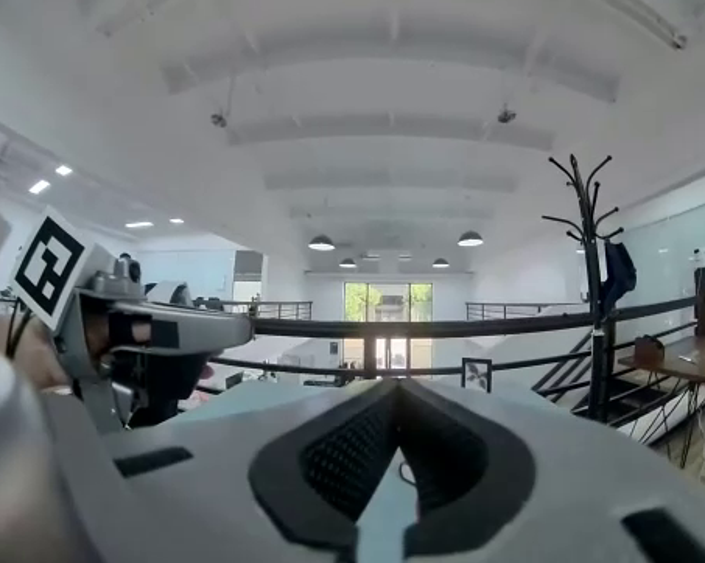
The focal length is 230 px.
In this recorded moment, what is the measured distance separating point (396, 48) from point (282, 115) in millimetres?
1985

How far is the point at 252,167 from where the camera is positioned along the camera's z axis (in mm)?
4352

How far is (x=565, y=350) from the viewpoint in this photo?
2.05 meters

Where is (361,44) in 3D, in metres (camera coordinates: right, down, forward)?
(-0.025, -2.412, 1.739)

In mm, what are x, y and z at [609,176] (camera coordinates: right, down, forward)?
(3176, -1296, 1682)

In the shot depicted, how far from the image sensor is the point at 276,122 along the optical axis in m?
3.17

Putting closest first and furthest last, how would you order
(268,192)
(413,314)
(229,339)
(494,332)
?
(229,339) → (494,332) → (268,192) → (413,314)

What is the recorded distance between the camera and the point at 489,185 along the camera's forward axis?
4070 millimetres

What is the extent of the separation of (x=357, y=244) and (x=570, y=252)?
5.58 meters

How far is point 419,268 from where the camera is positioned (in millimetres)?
7418

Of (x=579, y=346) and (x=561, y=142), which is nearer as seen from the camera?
(x=579, y=346)

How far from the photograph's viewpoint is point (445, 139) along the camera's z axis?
3120mm

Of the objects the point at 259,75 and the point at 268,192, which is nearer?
the point at 259,75

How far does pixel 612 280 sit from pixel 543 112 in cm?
329.4

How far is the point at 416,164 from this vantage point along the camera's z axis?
3.94 meters

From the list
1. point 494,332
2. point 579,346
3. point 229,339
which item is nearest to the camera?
point 229,339

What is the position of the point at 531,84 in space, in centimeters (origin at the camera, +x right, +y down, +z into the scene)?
(197.2, -229.0, 165.3)

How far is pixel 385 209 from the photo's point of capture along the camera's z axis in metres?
5.50

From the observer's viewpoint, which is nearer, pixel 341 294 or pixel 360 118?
pixel 360 118

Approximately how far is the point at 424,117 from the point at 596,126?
2.54 m

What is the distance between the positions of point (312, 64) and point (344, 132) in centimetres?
125.5

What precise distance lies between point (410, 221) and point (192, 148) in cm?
497.5

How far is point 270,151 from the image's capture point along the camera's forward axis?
3.89m
